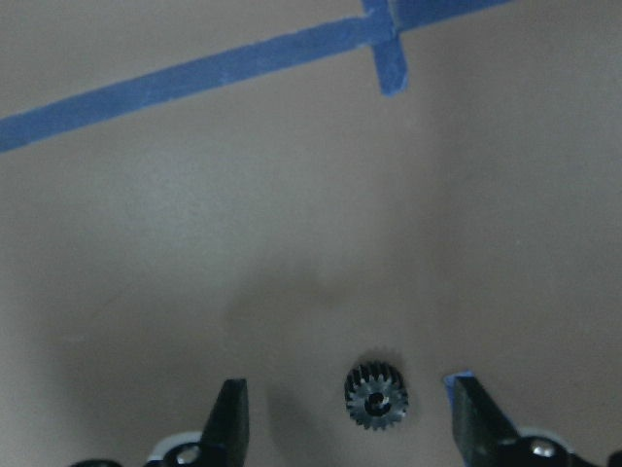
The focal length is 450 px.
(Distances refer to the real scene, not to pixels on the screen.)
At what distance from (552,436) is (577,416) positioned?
0.01m

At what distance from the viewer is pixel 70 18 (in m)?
0.14

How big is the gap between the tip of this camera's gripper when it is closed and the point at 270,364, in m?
0.03

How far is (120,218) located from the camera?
0.15 metres

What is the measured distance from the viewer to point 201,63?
0.14 metres

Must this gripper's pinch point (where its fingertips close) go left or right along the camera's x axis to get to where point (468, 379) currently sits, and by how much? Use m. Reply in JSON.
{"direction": "right", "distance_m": 0.038}

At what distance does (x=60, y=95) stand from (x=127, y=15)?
0.03 m

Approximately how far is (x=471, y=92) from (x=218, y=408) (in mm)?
126

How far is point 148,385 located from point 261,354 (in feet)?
0.14

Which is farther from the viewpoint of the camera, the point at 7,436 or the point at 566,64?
the point at 7,436

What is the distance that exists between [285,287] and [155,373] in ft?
0.19

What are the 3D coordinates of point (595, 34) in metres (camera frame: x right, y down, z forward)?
(0.090, -0.064, 0.143)

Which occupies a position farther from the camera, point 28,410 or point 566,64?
point 28,410

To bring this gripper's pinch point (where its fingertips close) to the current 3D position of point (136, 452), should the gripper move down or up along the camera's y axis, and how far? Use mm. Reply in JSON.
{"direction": "down", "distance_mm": 25}

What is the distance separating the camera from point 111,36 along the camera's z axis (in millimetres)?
142

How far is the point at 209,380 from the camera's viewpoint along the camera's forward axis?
165 millimetres

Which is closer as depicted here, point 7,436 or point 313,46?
point 313,46

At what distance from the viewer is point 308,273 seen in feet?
0.52

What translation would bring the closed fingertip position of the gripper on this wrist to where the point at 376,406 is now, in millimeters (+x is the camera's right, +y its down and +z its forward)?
(10, 3, 0)

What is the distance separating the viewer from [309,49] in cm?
14.3

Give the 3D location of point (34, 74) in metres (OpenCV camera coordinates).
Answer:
(-0.090, -0.052, 0.144)

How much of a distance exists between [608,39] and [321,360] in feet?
0.47

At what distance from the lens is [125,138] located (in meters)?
0.15

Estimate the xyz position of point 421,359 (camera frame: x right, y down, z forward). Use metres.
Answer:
(0.039, 0.045, 0.164)

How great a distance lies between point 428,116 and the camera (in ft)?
0.48
